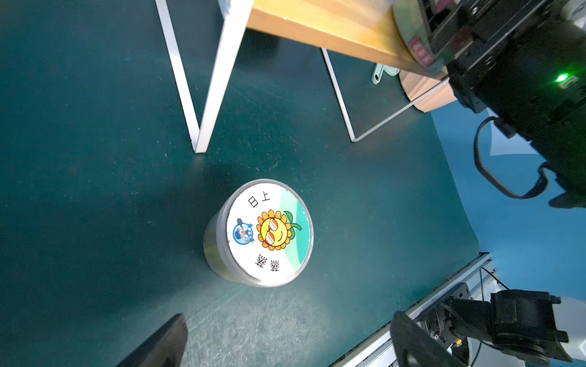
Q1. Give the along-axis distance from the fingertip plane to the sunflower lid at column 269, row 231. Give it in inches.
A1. 2.8

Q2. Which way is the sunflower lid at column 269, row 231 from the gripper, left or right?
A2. left

